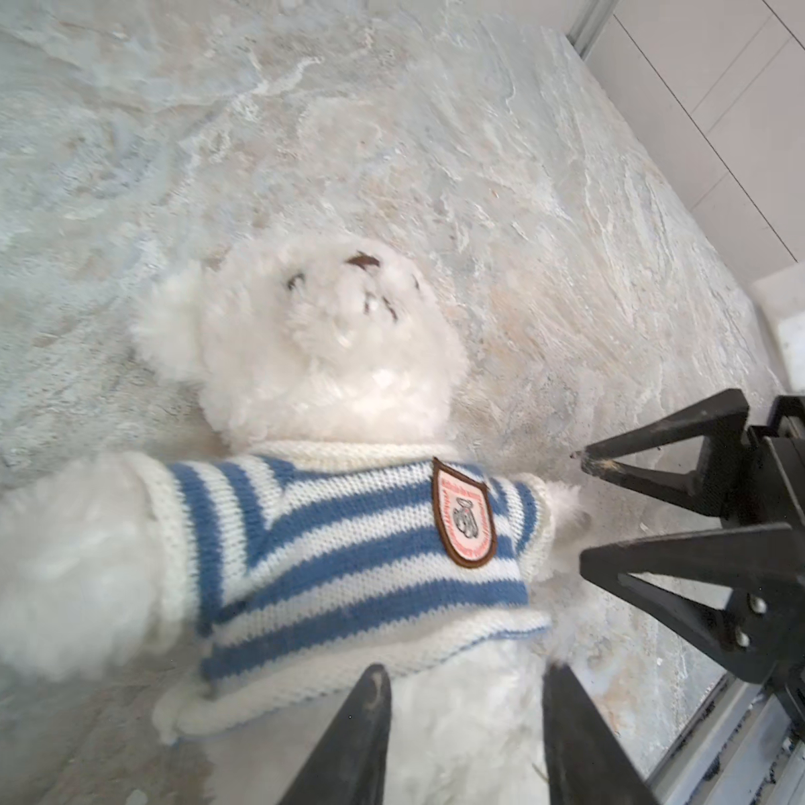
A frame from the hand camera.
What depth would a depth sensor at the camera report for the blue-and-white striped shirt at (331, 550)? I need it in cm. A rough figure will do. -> approximately 14 cm
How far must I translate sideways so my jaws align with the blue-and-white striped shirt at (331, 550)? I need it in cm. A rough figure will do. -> left 4 cm
